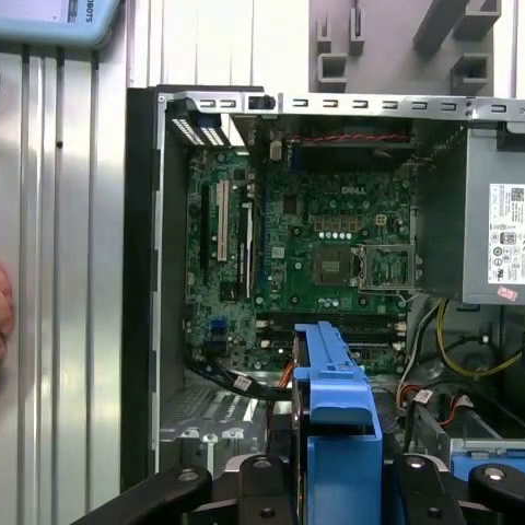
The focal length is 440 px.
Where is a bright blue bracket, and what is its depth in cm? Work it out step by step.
Position in the image: (345, 462)
Edge pixels: (311, 426), (377, 420)
Span in pixels = √((377 − 311)² + (426 − 420)²) = 66 px
True span ≈ 2.0 cm
Depth = focal length × true span ÷ span in pixels = 440 × 2.0 ÷ 66 = 13.3 cm
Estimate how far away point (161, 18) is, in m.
0.493
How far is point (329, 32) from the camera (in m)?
0.462
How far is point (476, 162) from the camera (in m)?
0.335
